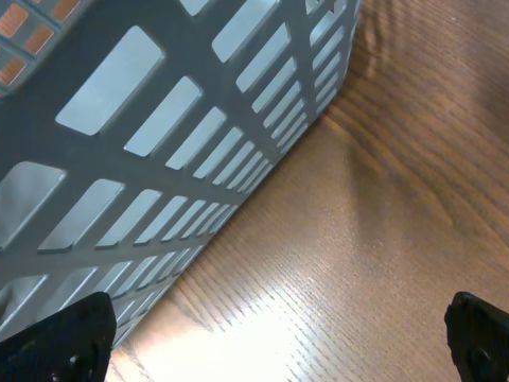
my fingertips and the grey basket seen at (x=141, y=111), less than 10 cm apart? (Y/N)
Y
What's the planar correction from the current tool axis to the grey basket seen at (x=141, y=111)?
left 3.2 cm and up 5.3 cm
